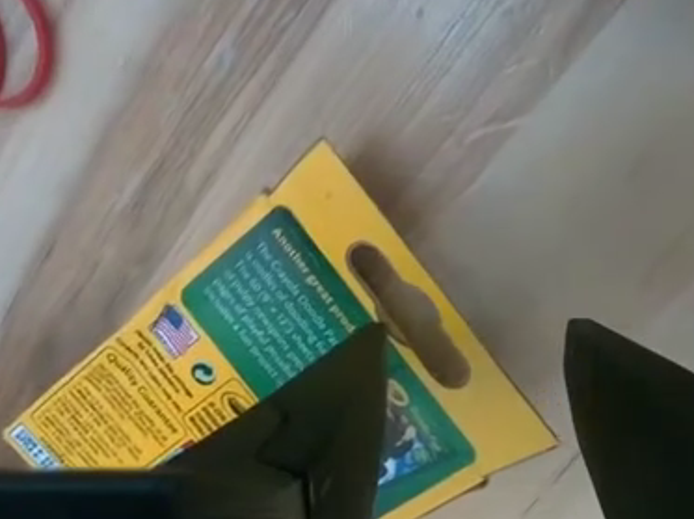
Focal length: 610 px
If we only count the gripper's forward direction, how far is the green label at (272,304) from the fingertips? 8 millimeters
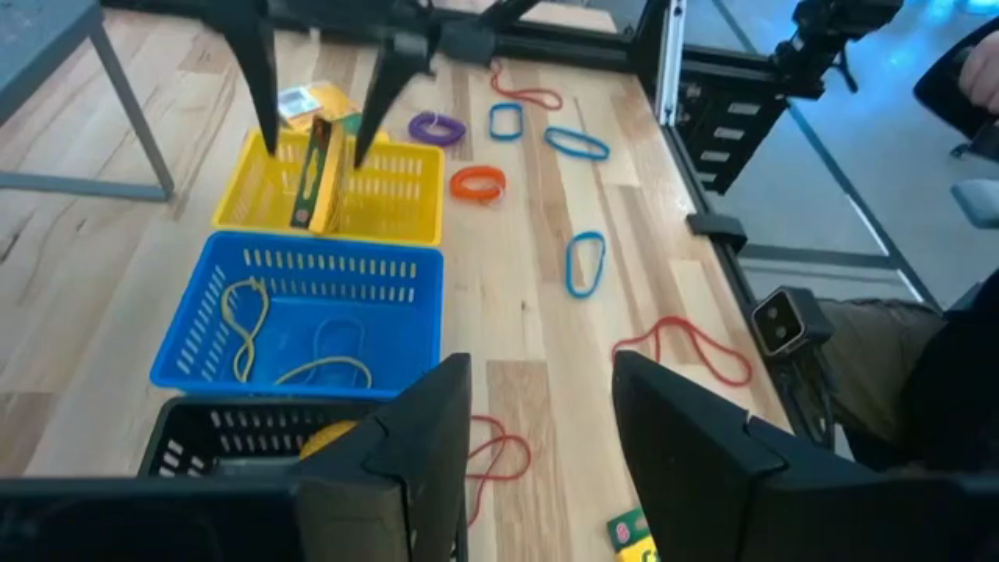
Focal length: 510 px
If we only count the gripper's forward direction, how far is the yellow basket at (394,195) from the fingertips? 344 millimeters
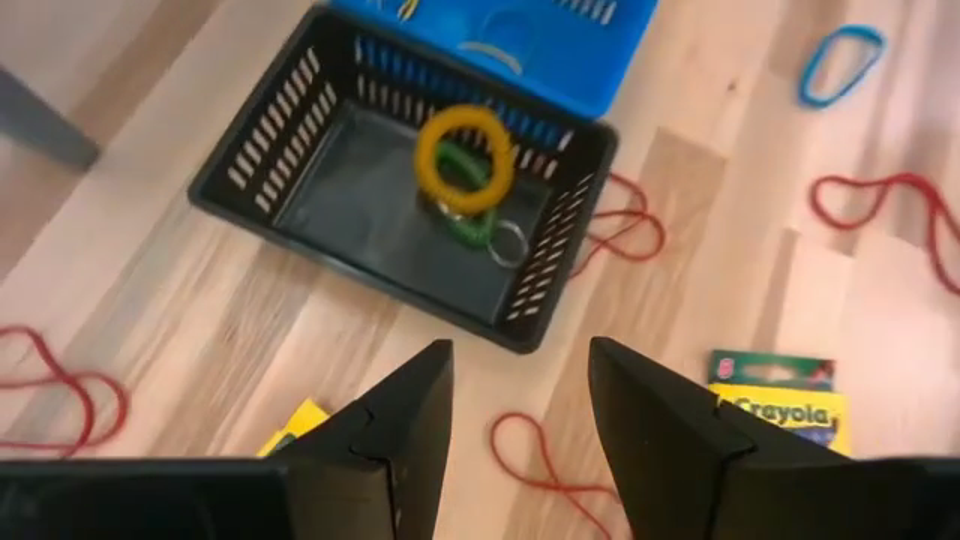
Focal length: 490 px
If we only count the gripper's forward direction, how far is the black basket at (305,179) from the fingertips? 160 millimeters
